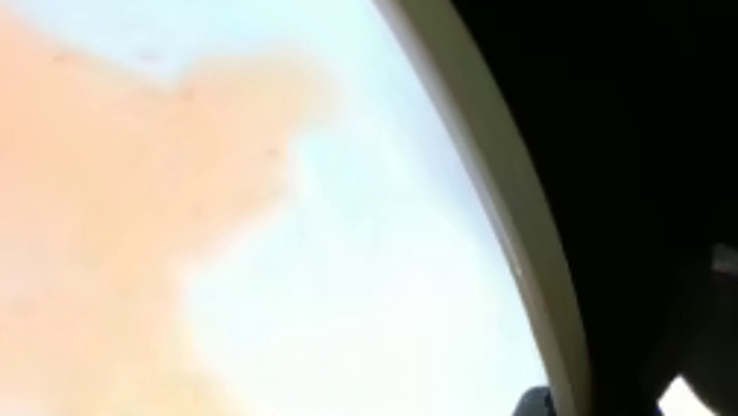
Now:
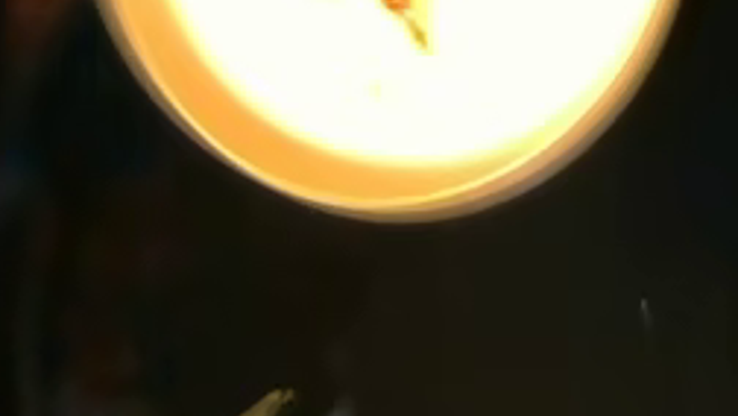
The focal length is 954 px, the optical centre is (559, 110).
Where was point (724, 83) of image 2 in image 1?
out of view
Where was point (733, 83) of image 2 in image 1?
out of view
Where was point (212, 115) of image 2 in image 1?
out of view
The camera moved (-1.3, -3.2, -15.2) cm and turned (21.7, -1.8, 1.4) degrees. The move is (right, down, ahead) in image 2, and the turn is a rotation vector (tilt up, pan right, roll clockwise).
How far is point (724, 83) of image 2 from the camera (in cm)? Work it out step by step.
Match in image 1: out of view, so can't triangulate
Estimated depth ≈ 26.3 cm
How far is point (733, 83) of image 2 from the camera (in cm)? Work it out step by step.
Match in image 1: out of view, so can't triangulate
Estimated depth ≈ 26.3 cm
